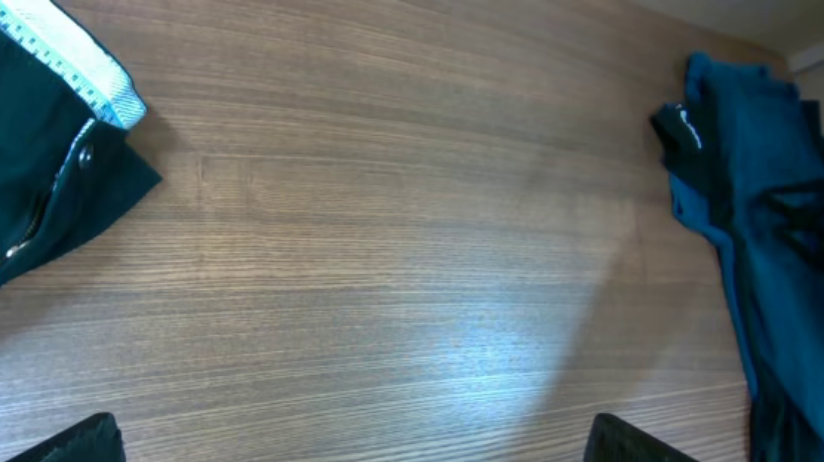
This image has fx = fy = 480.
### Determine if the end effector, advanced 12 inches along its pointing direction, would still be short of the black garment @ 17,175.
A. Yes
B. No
B. No

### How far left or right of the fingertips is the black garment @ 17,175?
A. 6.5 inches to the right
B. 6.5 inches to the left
B. 6.5 inches to the left

